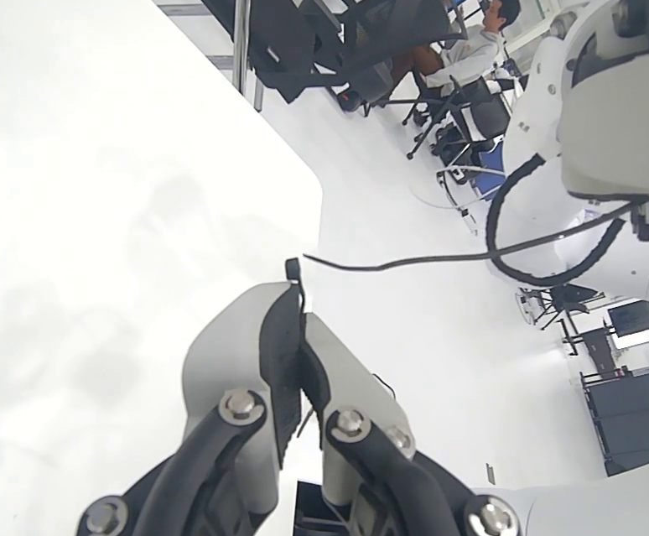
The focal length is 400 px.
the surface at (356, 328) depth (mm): 2050
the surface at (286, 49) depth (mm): 1114
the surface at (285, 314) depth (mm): 117
